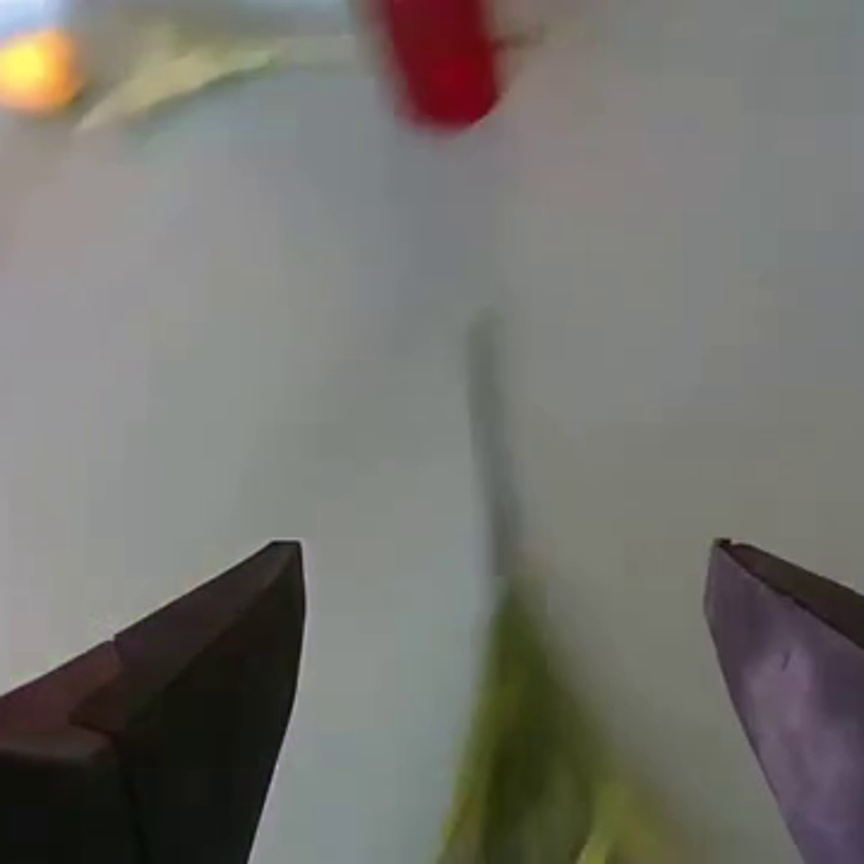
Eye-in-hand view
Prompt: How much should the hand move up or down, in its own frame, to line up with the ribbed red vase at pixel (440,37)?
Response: Move 10.5 centimeters up.

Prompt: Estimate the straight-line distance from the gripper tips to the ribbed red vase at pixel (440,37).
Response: It's 29.8 centimeters.

